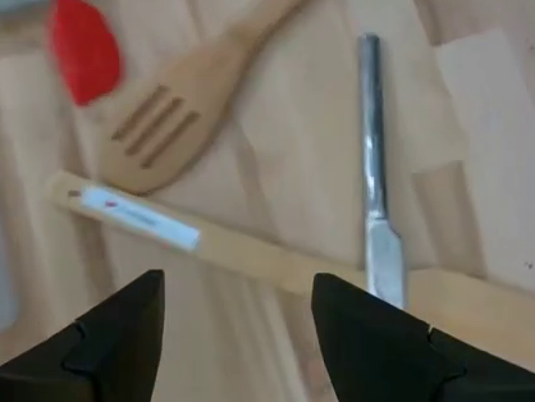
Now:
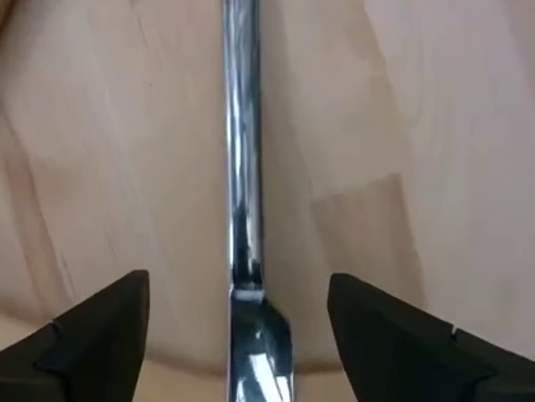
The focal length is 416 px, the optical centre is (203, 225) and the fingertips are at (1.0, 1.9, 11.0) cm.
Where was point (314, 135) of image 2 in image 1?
[411, 139]
